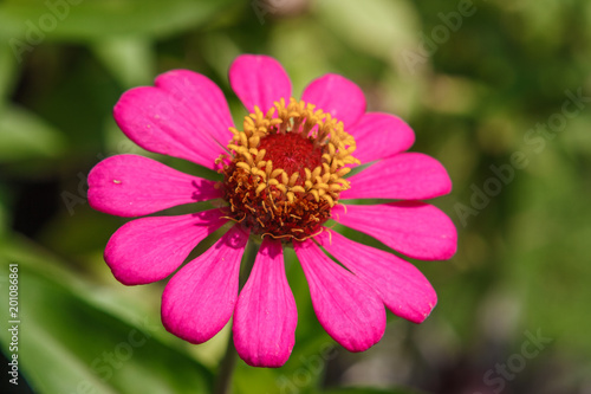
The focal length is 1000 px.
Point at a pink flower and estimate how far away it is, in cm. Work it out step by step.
Location: (273, 207)
Edge pixels: (103, 161), (450, 253)
Apparent size = √((450 − 103)² + (253 − 161)²) = 359 px
Physical size ≈ 5.7 cm
Depth = focal length × physical size ÷ apparent size = 1000 × 5.7 ÷ 359 = 15.9 cm
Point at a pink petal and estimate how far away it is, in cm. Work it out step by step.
Location: (143, 186)
Edge pixels: (89, 185), (220, 192)
Apparent size = √((220 − 89)² + (192 − 185)²) = 131 px
Physical size ≈ 2.0 cm
Depth = focal length × physical size ÷ apparent size = 1000 × 2.0 ÷ 131 = 15.3 cm
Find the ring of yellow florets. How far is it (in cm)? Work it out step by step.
Location: (286, 169)
Edge pixels: (252, 232), (320, 110)
Apparent size = √((320 − 252)² + (232 − 110)²) = 140 px
Physical size ≈ 2.2 cm
Depth = focal length × physical size ÷ apparent size = 1000 × 2.2 ÷ 140 = 15.7 cm
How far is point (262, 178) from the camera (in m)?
0.157
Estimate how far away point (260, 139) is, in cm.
16.5
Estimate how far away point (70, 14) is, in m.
0.215
